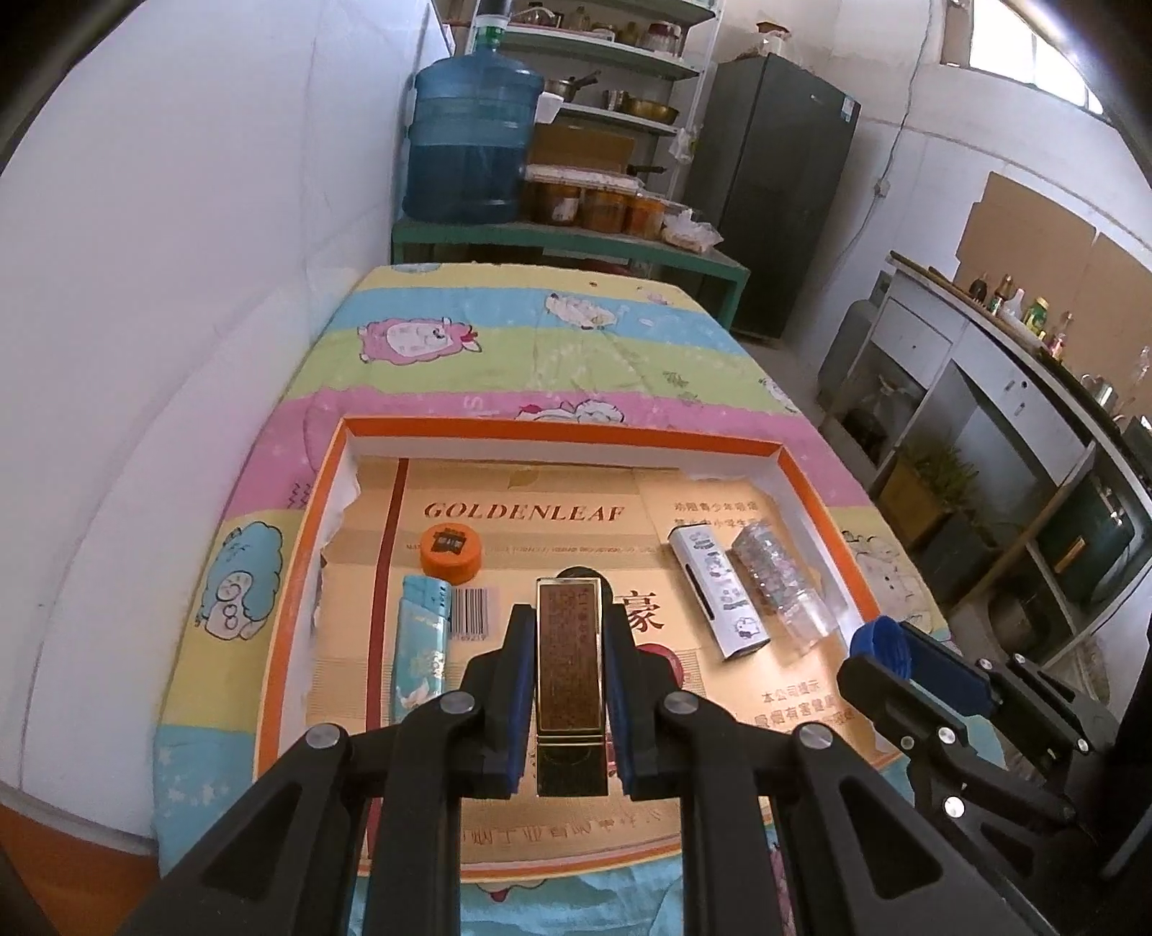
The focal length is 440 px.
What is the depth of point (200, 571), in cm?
18.3
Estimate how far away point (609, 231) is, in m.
0.861
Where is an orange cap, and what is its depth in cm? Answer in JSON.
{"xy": [450, 547], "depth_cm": 19.9}
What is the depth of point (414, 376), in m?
0.334
